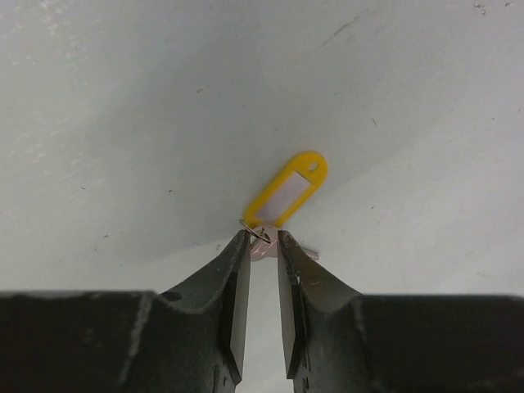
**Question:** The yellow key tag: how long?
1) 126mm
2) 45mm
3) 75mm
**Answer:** 2)

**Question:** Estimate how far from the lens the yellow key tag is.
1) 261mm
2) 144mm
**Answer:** 2)

